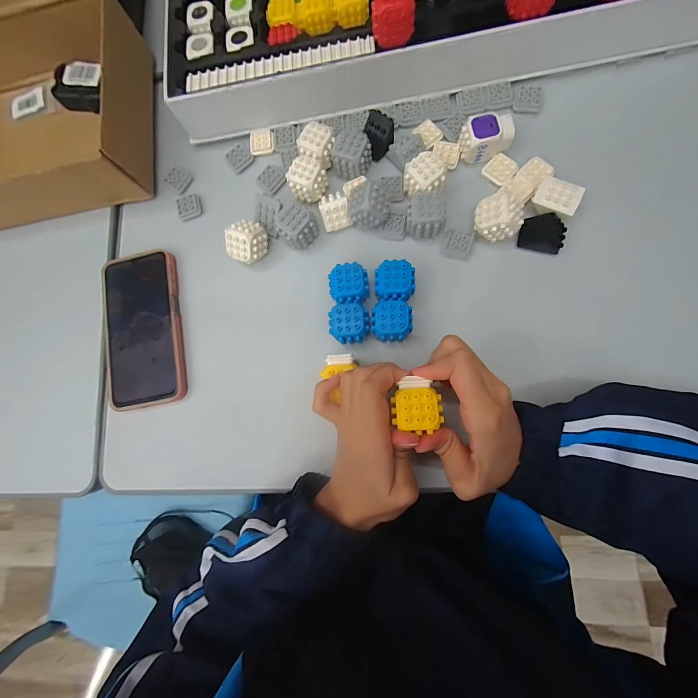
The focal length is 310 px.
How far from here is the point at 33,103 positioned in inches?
15.60

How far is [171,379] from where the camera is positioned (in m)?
0.328

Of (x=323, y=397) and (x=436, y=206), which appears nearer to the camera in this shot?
(x=323, y=397)

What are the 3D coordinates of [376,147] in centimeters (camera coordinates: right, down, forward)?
(2.9, -21.2, 32.8)

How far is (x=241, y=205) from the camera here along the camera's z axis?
1.178 feet

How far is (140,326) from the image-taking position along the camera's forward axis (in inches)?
13.12

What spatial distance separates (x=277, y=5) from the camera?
333 mm

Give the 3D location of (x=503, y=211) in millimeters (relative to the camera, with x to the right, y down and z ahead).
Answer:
(136, -121, 275)

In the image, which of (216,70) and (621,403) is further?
(216,70)

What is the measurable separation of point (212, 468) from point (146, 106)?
42.1 cm

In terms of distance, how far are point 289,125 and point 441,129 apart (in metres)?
0.167

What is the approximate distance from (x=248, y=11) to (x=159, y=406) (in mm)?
431

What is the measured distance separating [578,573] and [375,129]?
1.070 m

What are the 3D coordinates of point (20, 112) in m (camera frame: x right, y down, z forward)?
(-0.419, -0.302, 0.397)

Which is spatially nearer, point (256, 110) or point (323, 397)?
point (323, 397)

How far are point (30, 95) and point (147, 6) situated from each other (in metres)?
0.194

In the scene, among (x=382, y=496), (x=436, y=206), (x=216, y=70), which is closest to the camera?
(x=382, y=496)

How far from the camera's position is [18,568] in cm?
97.7

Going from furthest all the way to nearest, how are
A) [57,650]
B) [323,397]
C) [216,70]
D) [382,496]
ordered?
[57,650]
[216,70]
[323,397]
[382,496]

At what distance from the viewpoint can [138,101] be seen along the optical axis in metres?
0.353

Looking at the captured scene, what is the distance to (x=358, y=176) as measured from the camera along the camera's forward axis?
33.0 cm

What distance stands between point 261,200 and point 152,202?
151mm

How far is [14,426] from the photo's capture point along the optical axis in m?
0.980
